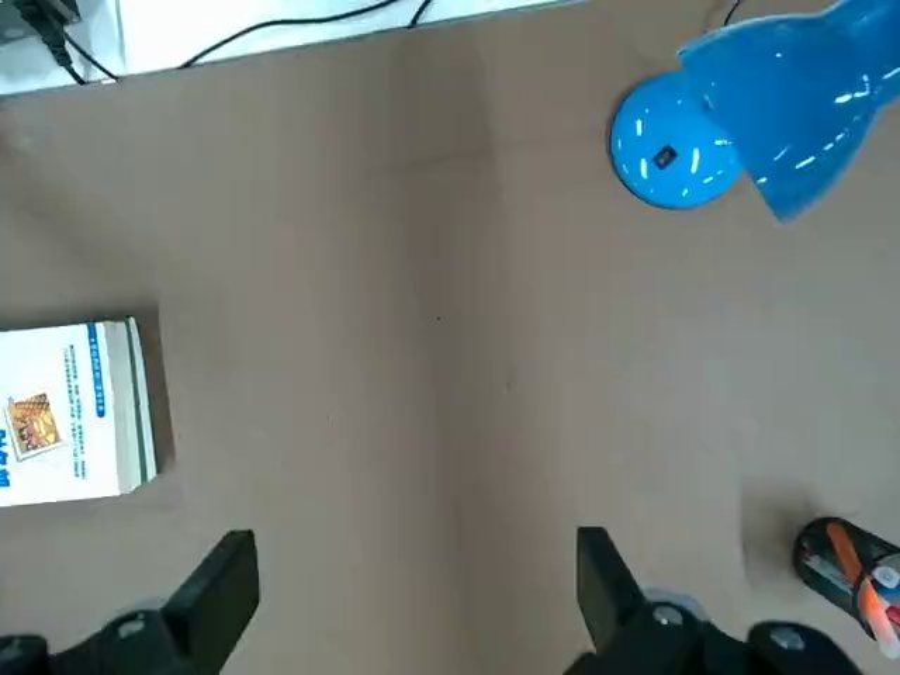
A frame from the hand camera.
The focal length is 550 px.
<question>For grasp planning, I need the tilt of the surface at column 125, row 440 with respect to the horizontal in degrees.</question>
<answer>84</answer>
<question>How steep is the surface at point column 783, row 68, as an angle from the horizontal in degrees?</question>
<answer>14</answer>
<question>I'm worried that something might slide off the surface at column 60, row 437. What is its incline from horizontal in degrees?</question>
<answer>3</answer>
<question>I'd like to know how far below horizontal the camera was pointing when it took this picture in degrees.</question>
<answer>89</answer>
